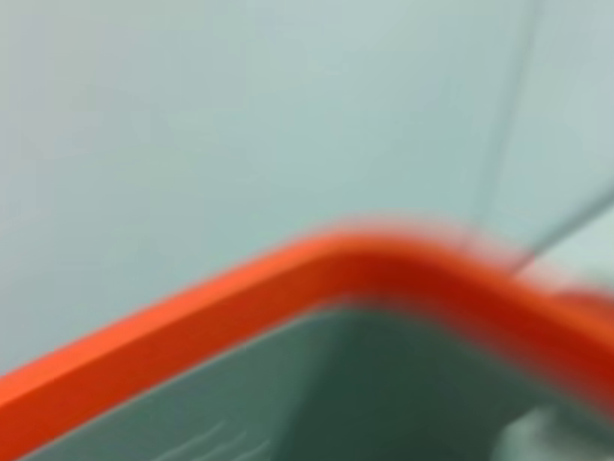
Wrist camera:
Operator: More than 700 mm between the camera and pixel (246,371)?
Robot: no
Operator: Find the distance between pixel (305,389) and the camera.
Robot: Approximately 313 mm.
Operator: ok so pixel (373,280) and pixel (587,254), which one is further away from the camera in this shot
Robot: Pixel (587,254) is the farther one.
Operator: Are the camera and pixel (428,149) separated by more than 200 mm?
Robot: yes
